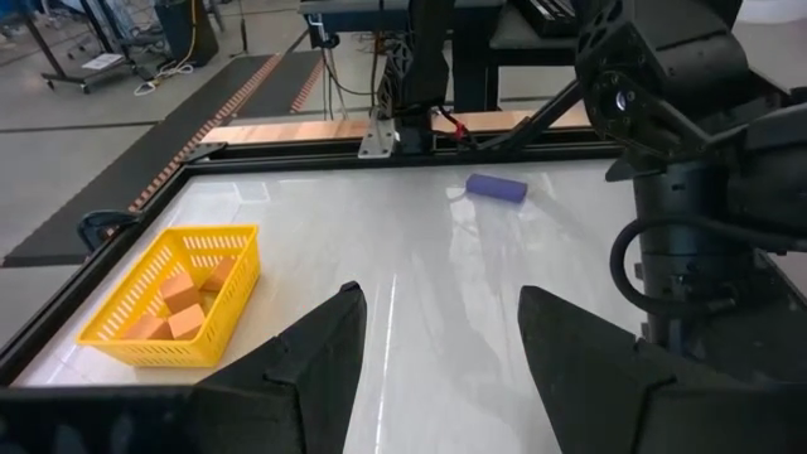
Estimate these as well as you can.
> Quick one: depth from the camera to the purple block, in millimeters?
538
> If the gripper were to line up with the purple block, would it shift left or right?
right
